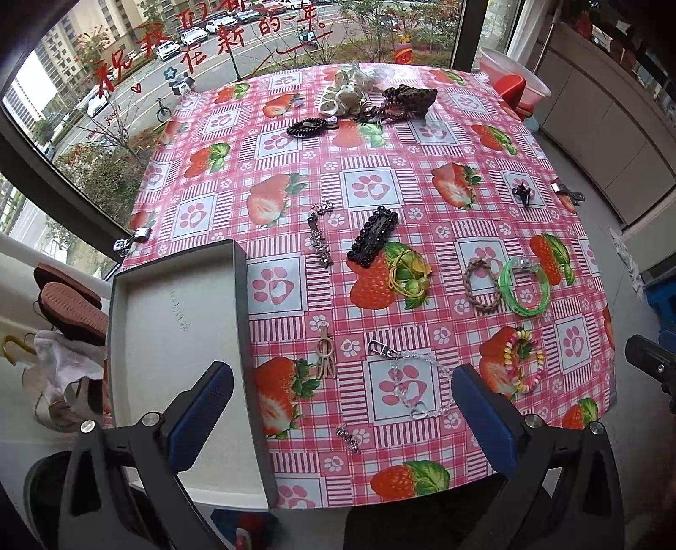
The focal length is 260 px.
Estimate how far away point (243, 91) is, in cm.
44.5
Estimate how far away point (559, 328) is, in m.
0.256
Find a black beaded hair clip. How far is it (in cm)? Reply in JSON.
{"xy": [376, 229], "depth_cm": 30.0}
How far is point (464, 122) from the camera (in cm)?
37.5
